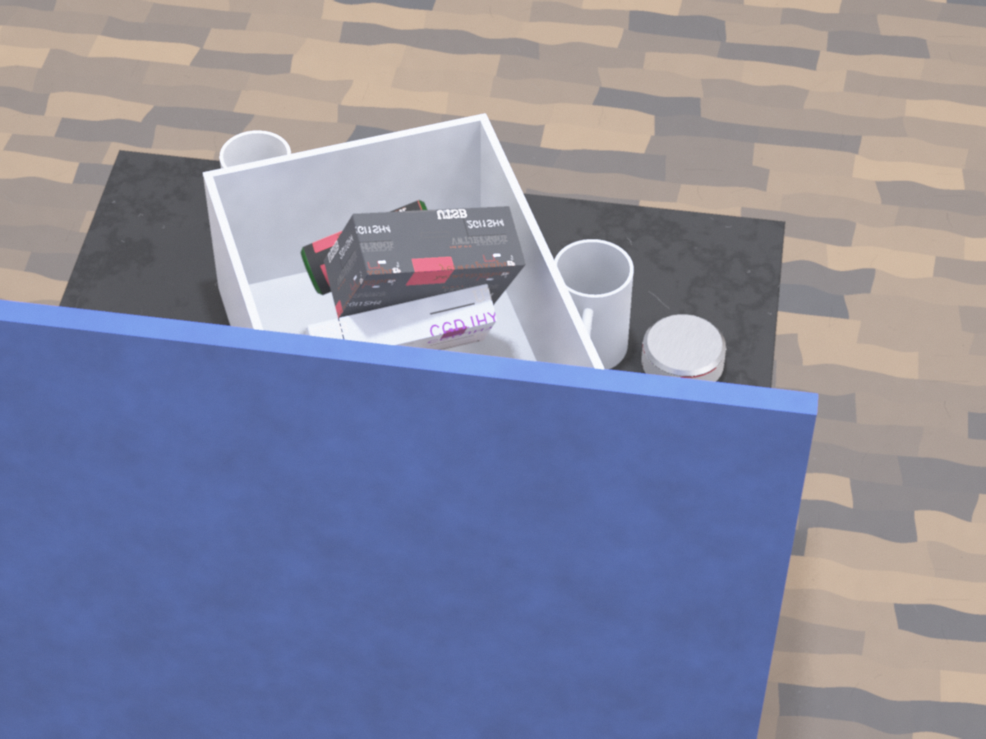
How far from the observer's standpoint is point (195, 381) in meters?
1.597

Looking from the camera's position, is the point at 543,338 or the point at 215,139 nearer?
the point at 543,338

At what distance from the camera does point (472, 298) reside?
2.069 meters

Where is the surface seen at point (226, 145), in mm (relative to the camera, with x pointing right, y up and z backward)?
(-289, 242, -2302)

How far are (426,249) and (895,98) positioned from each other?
1641 mm

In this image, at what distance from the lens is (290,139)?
3391mm

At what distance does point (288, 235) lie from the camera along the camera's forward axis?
7.368 ft

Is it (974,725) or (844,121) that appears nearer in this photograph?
(974,725)

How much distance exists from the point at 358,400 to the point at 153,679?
1.563 feet

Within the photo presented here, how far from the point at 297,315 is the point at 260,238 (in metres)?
0.091

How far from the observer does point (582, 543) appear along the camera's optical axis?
167.7 cm

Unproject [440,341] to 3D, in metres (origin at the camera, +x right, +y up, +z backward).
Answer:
(-0.051, 0.028, -2.093)

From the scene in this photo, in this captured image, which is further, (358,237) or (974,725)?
(974,725)

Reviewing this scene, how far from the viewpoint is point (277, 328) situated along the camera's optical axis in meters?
2.240

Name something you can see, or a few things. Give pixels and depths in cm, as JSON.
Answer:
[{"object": "can", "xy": [684, 348], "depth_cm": 218.1}]

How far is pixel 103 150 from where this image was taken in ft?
11.063

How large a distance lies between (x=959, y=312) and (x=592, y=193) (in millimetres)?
591

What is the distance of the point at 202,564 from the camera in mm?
1778
